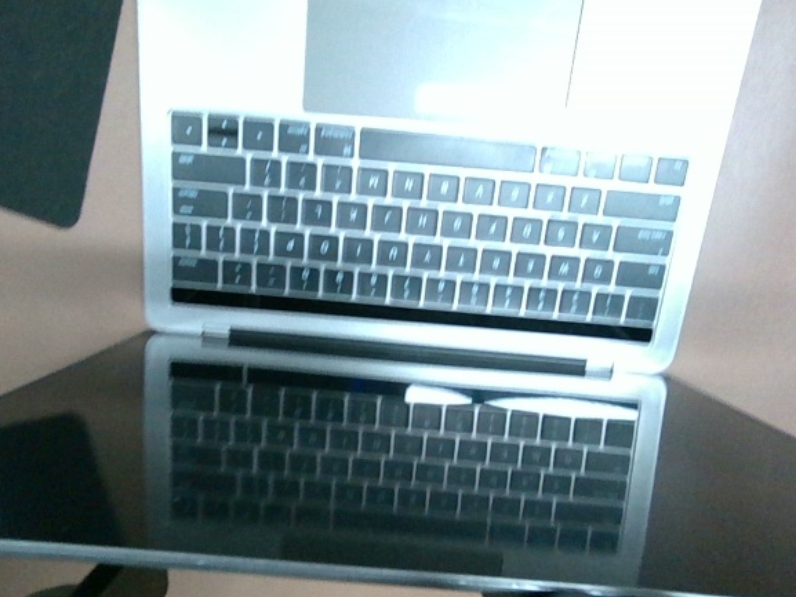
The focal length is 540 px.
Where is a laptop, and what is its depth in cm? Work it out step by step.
Pixel: (454, 177)
Edge pixels: (144, 184), (713, 184)
Size in the image = 713 − 144 = 569 px
Real size ≈ 30.2 cm
Distance = focal length × real size ÷ size in the image = 540 × 30.2 ÷ 569 = 28.7 cm
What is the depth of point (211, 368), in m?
0.260
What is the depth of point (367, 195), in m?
0.285
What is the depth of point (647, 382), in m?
0.290
